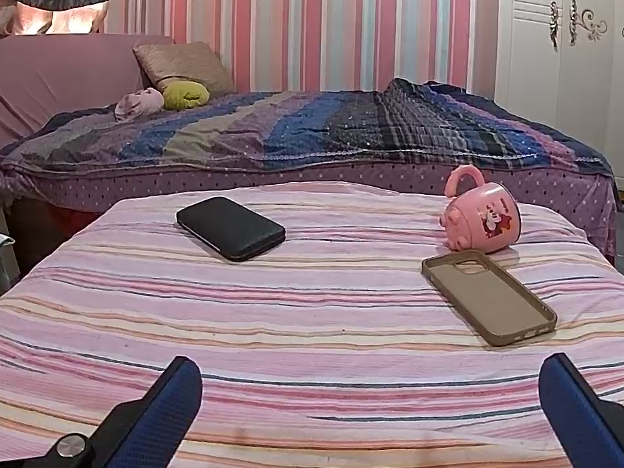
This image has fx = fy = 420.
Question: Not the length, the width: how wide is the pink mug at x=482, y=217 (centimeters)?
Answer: 8.5 cm wide.

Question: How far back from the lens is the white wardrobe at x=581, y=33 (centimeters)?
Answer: That's 204.6 cm.

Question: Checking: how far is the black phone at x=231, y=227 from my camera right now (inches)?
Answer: The camera is 19.2 in from the black phone at x=231, y=227.

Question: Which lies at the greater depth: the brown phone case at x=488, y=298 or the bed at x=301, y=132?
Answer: The bed is more distant.

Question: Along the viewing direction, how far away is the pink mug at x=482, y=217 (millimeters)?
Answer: 443 mm or so.

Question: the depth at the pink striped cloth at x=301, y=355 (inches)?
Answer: 12.1 in, roughly.

